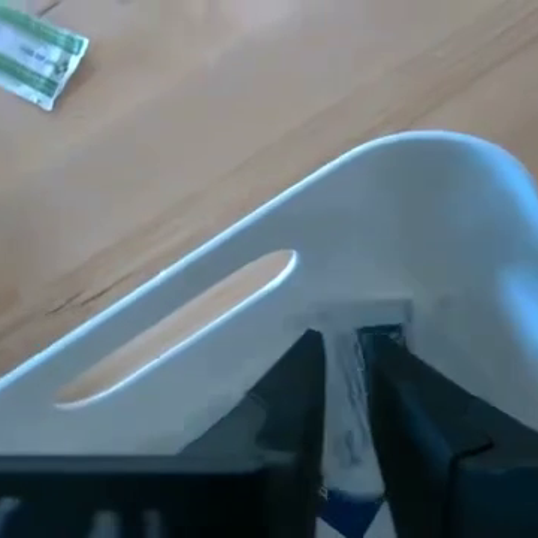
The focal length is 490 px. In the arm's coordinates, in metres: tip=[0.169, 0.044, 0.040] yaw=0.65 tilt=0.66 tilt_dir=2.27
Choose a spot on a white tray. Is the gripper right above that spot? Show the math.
White tray: pixel (453, 224)
Where the gripper would land: (345, 378)
Offset right in the image ≈ 0.020 m
Offset up in the image ≈ 0.024 m
Image right, in the arm's axes = (cos(yaw), sin(yaw)) = (cos(0.65), sin(0.65)) = (0.796, 0.605)
Image up, in the arm's axes = (-sin(yaw), cos(yaw)) = (-0.605, 0.796)
Move = offset right × image right + offset up × image up = 0.020 × (0.796, 0.605) + 0.024 × (-0.605, 0.796) = (0.001, 0.031) m
New position = tip + move = (0.169, 0.044) + (0.001, 0.031) = (0.170, 0.075) m
Distance to move = √(0.001² + 0.031²) = 0.031 m
Lined up (within 0.02 m)? 0.031 ≥ 0.02, so no
